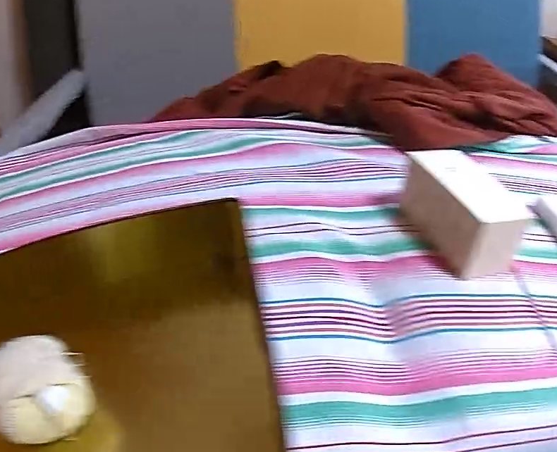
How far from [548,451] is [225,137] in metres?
0.425

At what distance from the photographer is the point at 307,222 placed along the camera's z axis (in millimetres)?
339

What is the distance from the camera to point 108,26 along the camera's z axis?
908mm

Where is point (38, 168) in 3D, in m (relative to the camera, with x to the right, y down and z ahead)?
(-0.308, -0.092, 0.503)

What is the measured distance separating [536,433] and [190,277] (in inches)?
9.68

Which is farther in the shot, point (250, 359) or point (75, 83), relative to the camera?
point (75, 83)

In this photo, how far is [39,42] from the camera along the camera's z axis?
3.199 ft

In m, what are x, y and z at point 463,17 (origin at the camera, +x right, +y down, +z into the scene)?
(0.424, -0.531, 0.890)

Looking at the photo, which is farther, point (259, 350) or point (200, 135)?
point (200, 135)

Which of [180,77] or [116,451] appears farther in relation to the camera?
[180,77]

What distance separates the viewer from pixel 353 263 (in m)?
0.303

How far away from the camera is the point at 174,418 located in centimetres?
21.5

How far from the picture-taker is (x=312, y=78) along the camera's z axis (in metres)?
0.501

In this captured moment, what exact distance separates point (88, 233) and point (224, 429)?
0.544 feet

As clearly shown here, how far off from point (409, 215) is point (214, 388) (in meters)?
0.205

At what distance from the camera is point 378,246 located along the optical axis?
1.035 feet

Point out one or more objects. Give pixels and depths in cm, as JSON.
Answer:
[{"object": "cream yarn ball", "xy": [39, 400], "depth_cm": 18.4}, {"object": "gold-lined box", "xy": [176, 340], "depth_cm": 25.8}, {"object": "white carton", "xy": [465, 217], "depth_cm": 26.8}]

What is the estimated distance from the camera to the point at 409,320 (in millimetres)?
257
